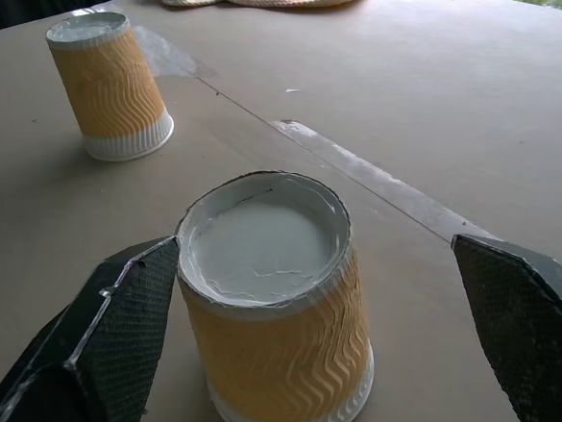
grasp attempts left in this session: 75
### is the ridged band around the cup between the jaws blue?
No, the ridged band on that cup is orange-tan.

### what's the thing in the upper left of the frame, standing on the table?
It's an upside-down paper cup with a wavy ridged tan sleeve.

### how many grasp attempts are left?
There are 75 grasp attempts left in this session.

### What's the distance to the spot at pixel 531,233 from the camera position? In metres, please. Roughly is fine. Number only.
0.20

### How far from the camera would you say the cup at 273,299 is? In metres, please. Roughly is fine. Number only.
0.10

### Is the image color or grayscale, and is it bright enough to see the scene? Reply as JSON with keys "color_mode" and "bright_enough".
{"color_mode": "color", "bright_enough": true}

